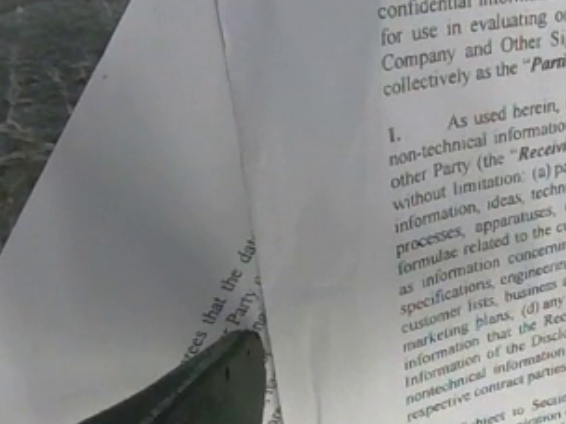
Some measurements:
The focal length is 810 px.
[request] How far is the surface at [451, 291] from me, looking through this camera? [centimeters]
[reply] Approximately 16 centimeters.
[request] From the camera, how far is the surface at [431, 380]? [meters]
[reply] Approximately 0.16 meters.
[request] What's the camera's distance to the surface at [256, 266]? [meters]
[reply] Approximately 0.15 meters.
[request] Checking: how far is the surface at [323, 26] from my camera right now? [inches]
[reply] Approximately 5 inches.
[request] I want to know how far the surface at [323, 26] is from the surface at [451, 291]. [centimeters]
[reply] Approximately 6 centimeters.
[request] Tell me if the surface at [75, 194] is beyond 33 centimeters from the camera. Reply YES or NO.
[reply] NO.
